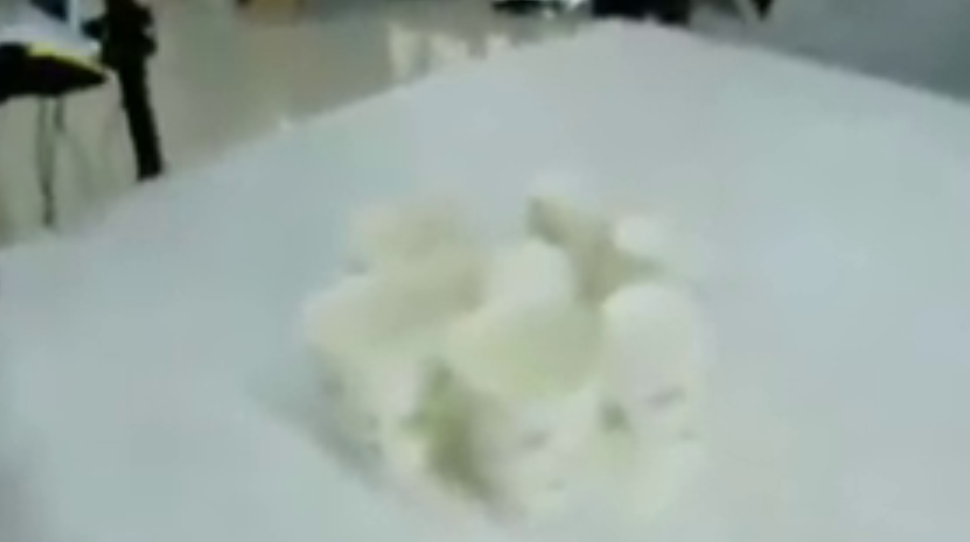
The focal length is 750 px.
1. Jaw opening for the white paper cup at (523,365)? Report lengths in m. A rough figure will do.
The white paper cup at (523,365): about 0.07 m.
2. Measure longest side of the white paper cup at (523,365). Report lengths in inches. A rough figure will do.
4 in, roughly.
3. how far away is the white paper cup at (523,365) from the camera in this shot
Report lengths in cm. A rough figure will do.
The depth is 31 cm.
